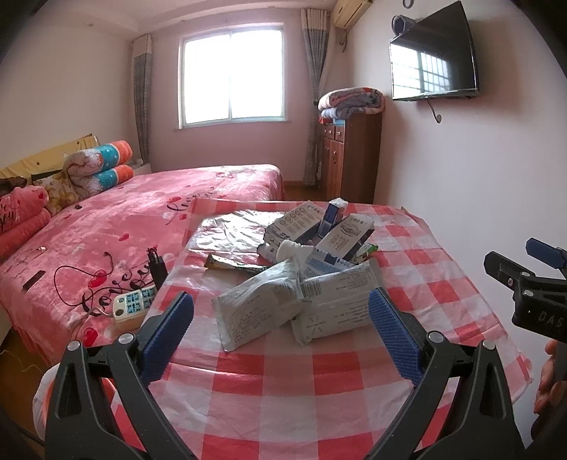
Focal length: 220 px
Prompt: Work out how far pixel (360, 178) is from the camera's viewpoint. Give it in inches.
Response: Pixel (360, 178) sits about 64.3 in away.

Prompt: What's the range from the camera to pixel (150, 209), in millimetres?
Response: It's 909 mm away.

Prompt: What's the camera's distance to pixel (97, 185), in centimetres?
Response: Around 130.6 cm.

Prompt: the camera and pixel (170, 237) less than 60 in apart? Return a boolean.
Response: true

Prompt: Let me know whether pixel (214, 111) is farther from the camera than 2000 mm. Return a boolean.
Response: true

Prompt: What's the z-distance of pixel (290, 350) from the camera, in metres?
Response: Roughly 0.237 m.

